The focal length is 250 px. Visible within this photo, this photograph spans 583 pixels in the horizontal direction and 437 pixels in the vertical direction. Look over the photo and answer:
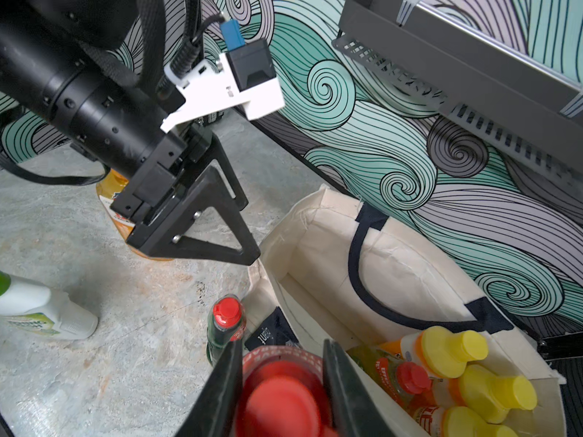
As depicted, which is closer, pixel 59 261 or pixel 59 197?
pixel 59 261

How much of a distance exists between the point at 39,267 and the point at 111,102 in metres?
0.45

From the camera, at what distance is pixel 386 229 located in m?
0.35

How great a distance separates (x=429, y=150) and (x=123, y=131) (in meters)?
0.57

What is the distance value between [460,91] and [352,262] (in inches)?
10.35

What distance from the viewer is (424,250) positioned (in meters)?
0.34

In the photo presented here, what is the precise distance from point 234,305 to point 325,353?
21.5cm

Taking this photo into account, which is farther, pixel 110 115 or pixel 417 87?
pixel 417 87

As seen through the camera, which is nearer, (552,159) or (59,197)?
(552,159)

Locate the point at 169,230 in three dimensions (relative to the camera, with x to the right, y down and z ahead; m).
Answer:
(-0.078, 0.007, 0.154)

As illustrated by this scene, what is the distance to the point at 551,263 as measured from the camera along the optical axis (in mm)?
529

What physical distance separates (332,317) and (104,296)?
1.382 feet

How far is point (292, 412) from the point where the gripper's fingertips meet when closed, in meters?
0.03

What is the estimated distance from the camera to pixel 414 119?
53.3 centimetres

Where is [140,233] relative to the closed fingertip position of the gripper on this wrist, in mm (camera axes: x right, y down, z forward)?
(-92, -41, 56)

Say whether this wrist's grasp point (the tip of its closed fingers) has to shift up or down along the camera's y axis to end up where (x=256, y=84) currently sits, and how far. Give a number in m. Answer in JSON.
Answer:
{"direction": "up", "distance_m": 0.141}

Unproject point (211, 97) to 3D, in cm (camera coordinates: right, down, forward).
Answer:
(-5.7, -8.0, 17.2)

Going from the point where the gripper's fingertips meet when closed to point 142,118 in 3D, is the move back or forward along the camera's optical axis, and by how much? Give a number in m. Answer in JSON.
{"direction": "forward", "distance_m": 0.068}

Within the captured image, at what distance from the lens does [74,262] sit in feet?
1.42

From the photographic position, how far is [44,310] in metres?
0.28

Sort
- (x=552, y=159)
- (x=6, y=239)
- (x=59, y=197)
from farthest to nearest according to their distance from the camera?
1. (x=59, y=197)
2. (x=6, y=239)
3. (x=552, y=159)

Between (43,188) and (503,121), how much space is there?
0.80 m

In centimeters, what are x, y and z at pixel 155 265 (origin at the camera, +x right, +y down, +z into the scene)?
(-26.7, 8.5, 47.0)

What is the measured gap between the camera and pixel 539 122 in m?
0.30

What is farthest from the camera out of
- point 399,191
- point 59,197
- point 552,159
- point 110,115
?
point 399,191

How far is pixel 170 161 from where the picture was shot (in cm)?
15.5

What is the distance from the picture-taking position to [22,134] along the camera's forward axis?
519 millimetres
